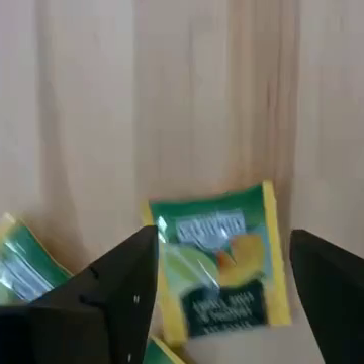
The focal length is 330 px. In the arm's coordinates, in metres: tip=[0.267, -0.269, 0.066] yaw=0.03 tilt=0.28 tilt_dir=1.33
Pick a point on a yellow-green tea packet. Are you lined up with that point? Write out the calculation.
Yellow-green tea packet: at (218, 267)
Going straight down, the gripper lands at: (210, 213)
Error right in the image: about 0.005 m
Error up in the image: about -0.030 m
Image right, in the arm's axes = (cos(yaw), sin(yaw)) = (cos(0.03), sin(0.03)) = (1.000, 0.030)
Image up, in the arm's axes = (-sin(yaw), cos(yaw)) = (-0.030, 1.000)
Move = error right * image right + error up * image up = 0.005 * (1.000, 0.030) + (-0.030) * (-0.030, 1.000) = (0.006, -0.030) m
Target = tip + move = (0.267, -0.269) + (0.006, -0.030) = (0.273, -0.299) m
Length of the move = sqrt(0.006^2 + (-0.030)^2) = 0.031 m
Lined up (within 0.02 m)? 0.031 >= 0.02, so no
